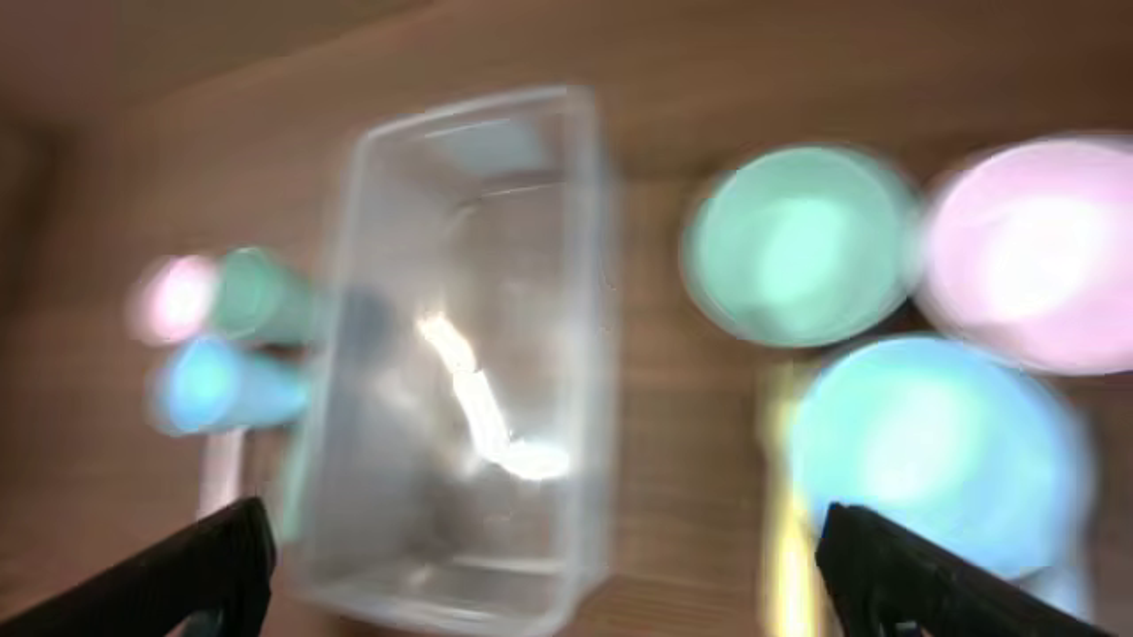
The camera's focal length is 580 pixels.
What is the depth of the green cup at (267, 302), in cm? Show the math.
Real span: about 6.8 cm
Edge pixels: (259, 343), (276, 260)
Span in pixels = sqrt((276 - 259)^2 + (343 - 260)^2) = 85 px
Distance = focal length * real span / span in pixels = 580 * 6.8 / 85 = 46.4 cm
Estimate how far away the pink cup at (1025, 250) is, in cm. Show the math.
Real span: about 11.7 cm
Edge pixels: (1025, 144), (1025, 365)
Span in pixels = 365 - 144 = 221 px
Distance = focal length * real span / span in pixels = 580 * 11.7 / 221 = 30.7 cm
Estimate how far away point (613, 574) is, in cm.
36.8
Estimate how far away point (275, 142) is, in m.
0.606
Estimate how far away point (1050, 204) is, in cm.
32.0
